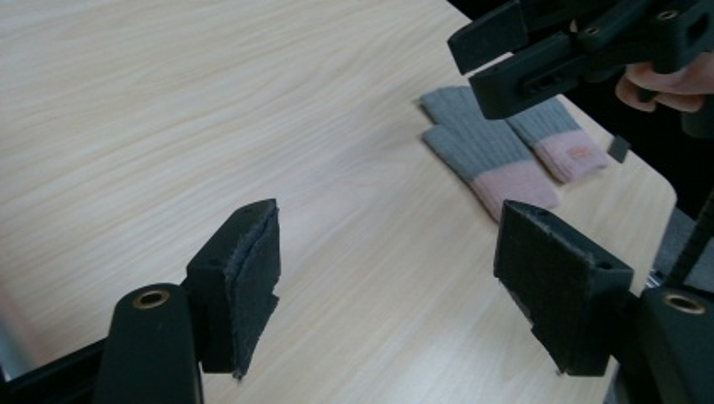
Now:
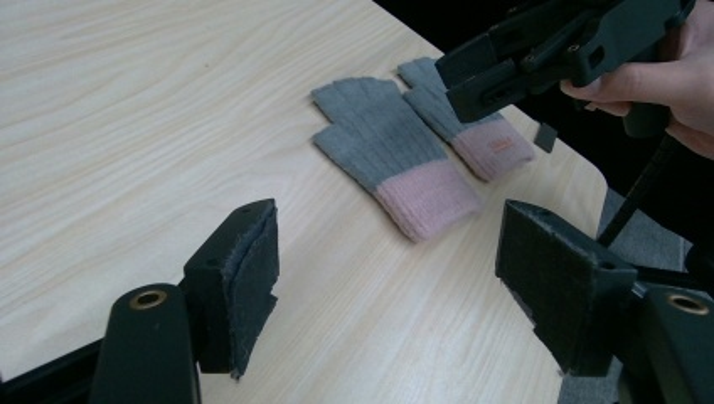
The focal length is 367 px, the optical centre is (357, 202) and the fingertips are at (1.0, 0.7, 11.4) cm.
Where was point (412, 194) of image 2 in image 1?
[503, 187]
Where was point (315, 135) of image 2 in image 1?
[424, 133]
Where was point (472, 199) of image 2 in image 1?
[551, 196]
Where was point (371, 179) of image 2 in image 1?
[469, 172]
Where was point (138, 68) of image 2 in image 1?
[291, 70]
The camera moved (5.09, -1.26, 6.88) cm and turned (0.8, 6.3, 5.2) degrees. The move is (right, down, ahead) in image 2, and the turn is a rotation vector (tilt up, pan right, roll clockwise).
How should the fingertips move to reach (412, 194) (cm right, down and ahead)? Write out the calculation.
Same point in image 1: (503, 187)
Lens distortion: small
Without the rotation = (503, 187) rotated by (-0.8, -6.3, -5.2) degrees = (456, 182)
Disparity in x = 456 - 412 = 44 px
Pixels from centre = 456 - 357 = 99 px
Depth = (focal length × move right - pixels from centre × move ahead) / disparity = (367 × 5.09 - 99 × 6.88) / 44 = (1868.03 - 681.12) / 44 = 1186.91 / 44 = 27.0 cm
Right of the camera = (x - centre x) × depth / focal length = (412 - 357) × 27.0 / 367 = 4.0 cm
Down from the camera = (y - centre y) × depth / focal length = (194 - 202) × 27.0 / 367 = -0.6 cm
From the fingertips = (right, down, depth) - fingertips = (4.0, -0.6, 27.0) - (1.0, 0.7, 11.4) = (3.0, -1.3, 15.6) cm
Would the fingertips close on that exact spot? no
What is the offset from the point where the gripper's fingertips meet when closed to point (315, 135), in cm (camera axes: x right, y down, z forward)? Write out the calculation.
Same point in image 1: (424, 133)
Lens distortion: small
Without the rotation = (424, 133) rotated by (-0.8, -6.3, -5.2) degrees = (377, 135)
Disparity in x = 377 - 315 = 62 px
Pixels from centre = 377 - 357 = 20 px
Depth = (focal length × move right - pixels from centre × move ahead) / disparity = (367 × 5.09 - 20 × 6.88) / 62 = (1868.03 - 137.6) / 62 = 1730.43 / 62 = 27.9 cm
Right of the camera = (x - centre x) × depth / focal length = (315 - 357) × 27.9 / 367 = -3.2 cm
Down from the camera = (y - centre y) × depth / focal length = (135 - 202) × 27.9 / 367 = -5.1 cm
From the fingertips = (right, down, depth) - fingertips = (-3.2, -5.1, 27.9) - (1.0, 0.7, 11.4) = (-4.2, -5.8, 16.5) cm
Would the fingertips close on that exact spot? no
